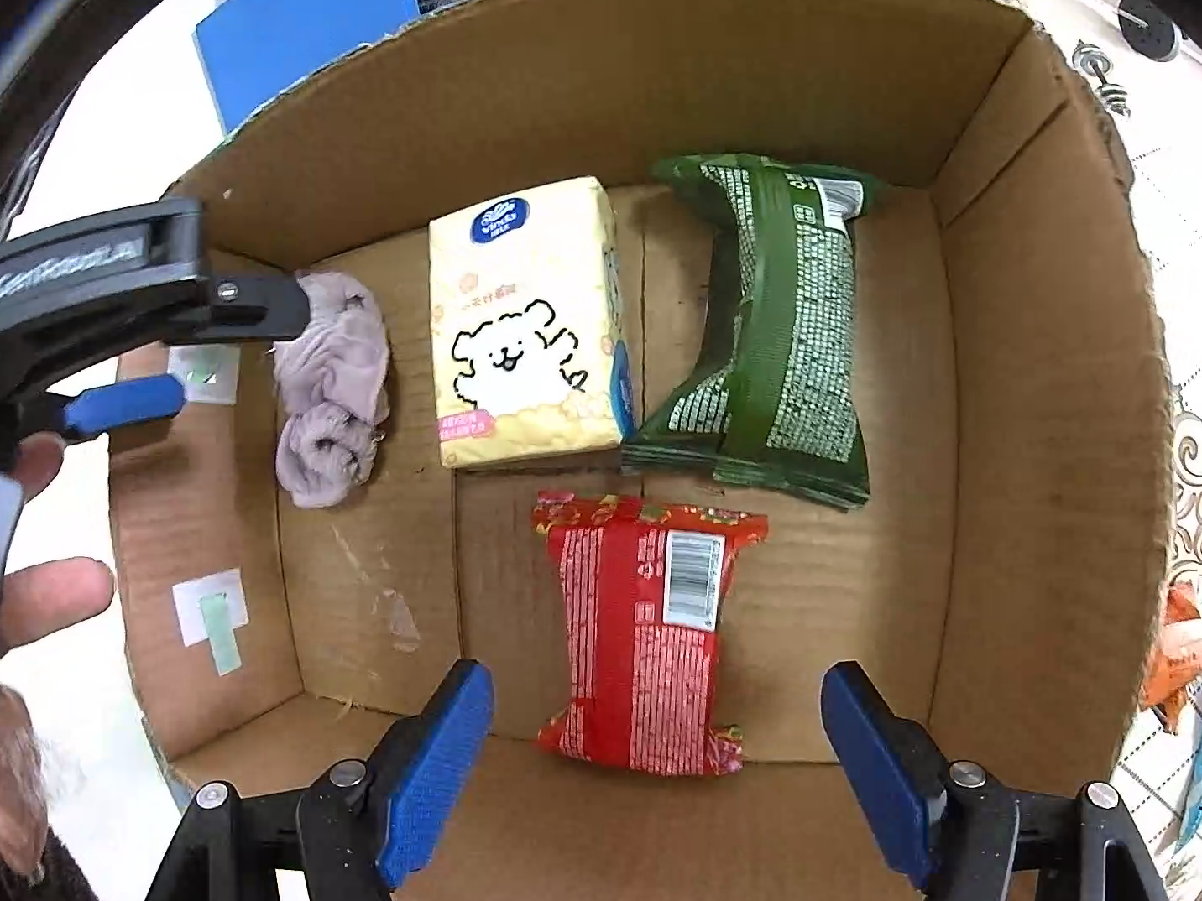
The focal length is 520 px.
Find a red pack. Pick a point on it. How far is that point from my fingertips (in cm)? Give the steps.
Where the fingertips would meet: pixel (661, 670), depth ≈ 12.9 cm
Red pack: pixel (647, 571), depth ≈ 16.5 cm
Ahead = object depth − fingertip depth = 16.5 − 12.9 = 3.6 cm
Right of the fingertips ≈ -0.4 cm
Down from the fingertips ≈ -2.3 cm
Total distance = √(ahead² + right² + down²) = √(3.6² + (-0.4)² + (-2.3)²) = 4.3 cm
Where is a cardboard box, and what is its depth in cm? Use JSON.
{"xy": [996, 580], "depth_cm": 13.9}
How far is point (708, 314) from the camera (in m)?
0.172
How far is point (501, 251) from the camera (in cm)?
14.3
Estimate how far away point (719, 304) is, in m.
0.156
